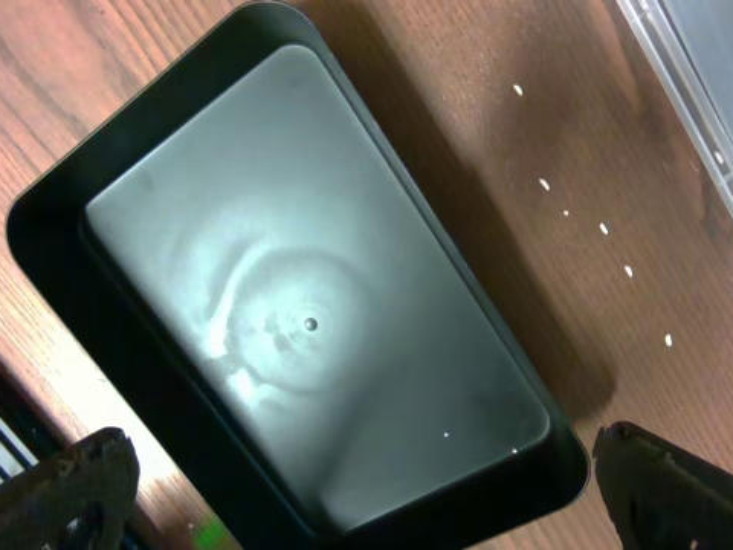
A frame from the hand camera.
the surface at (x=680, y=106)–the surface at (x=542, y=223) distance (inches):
3.1
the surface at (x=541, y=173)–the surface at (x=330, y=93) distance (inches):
4.3
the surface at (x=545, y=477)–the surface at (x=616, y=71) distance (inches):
8.0
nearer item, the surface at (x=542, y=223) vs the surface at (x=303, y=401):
surface at (x=542, y=223)
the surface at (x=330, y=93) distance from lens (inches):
9.5
